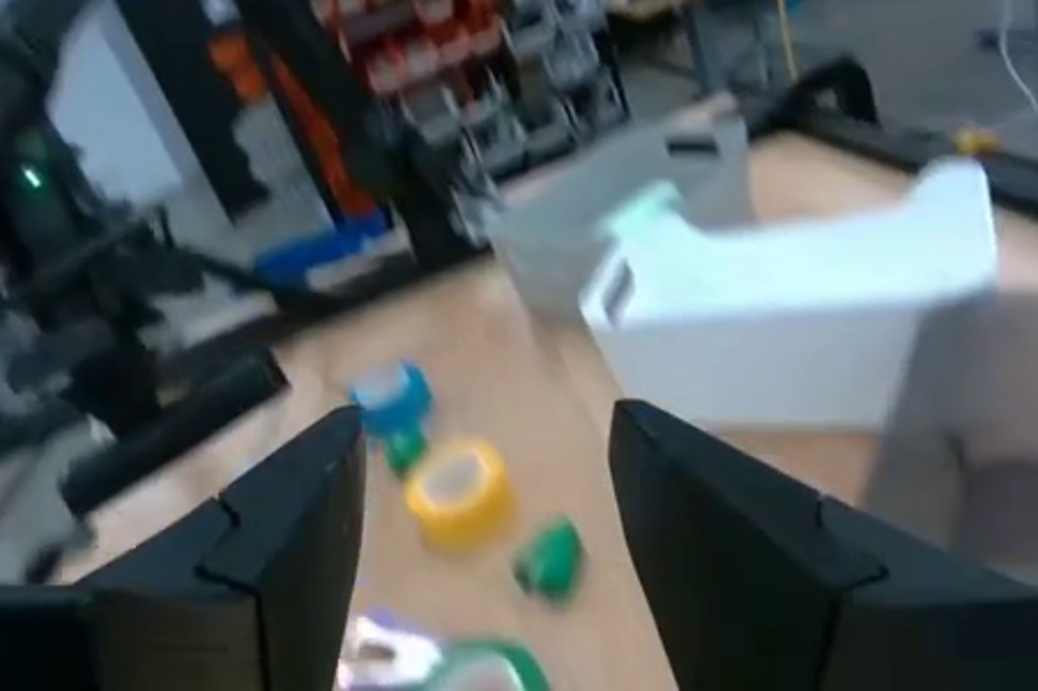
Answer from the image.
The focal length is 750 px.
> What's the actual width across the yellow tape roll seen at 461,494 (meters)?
0.058 m
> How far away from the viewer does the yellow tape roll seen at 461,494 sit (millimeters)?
456 mm
